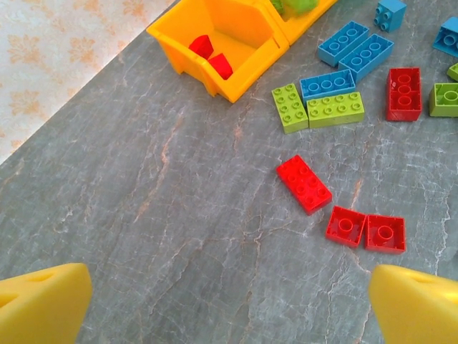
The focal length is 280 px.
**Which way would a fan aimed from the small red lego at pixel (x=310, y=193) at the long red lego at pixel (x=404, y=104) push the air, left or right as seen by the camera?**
right

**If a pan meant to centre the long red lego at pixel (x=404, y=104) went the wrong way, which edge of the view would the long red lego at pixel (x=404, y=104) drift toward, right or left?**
right

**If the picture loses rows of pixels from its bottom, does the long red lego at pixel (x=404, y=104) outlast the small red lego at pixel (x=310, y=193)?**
yes

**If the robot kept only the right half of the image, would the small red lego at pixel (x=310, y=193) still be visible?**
yes

